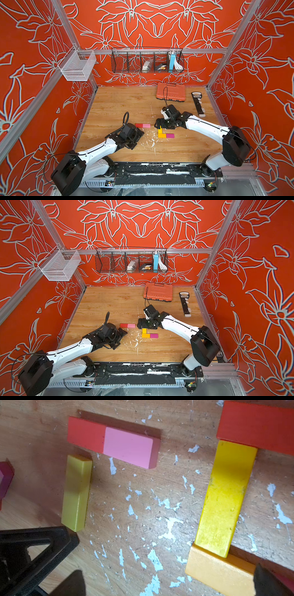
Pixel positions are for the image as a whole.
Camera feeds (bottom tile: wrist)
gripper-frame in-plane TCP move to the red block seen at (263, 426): Right: 0.07 m, up: 0.05 m
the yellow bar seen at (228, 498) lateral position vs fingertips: Right: 0.05 m
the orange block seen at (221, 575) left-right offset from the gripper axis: Right: 0.04 m
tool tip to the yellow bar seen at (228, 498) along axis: 0.07 m
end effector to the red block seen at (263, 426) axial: 0.08 m
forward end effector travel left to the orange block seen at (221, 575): 0.05 m
